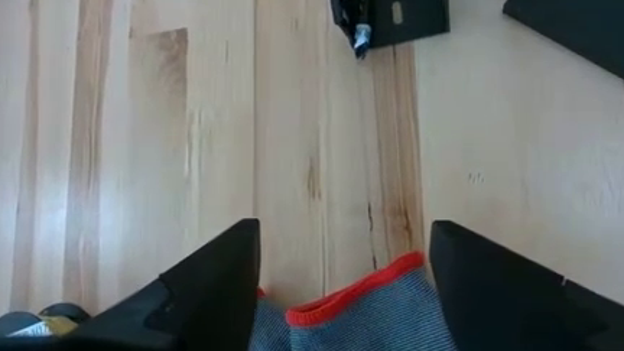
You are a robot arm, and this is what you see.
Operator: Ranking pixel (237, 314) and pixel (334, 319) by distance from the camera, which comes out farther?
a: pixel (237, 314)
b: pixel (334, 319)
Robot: b
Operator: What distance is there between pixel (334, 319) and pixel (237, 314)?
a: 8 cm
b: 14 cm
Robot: b
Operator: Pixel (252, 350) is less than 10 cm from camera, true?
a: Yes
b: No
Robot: b
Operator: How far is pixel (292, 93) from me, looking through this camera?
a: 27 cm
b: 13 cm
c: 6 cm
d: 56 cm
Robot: a
